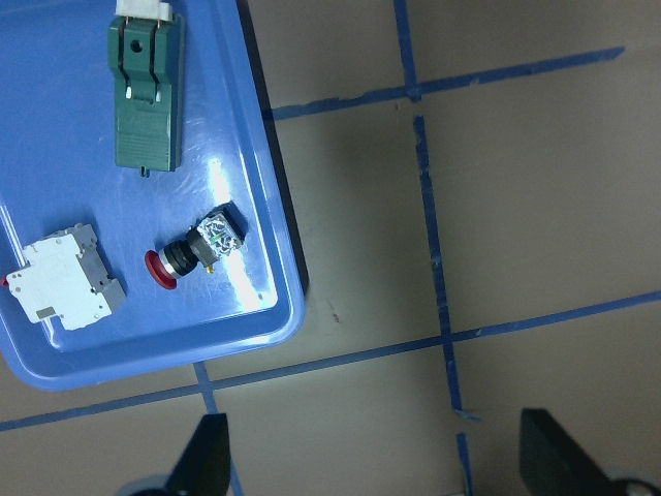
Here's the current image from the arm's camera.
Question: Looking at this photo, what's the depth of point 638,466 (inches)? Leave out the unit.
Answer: 20.9

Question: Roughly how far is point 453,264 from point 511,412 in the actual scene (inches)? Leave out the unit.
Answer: 7.1

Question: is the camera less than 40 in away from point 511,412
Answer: yes

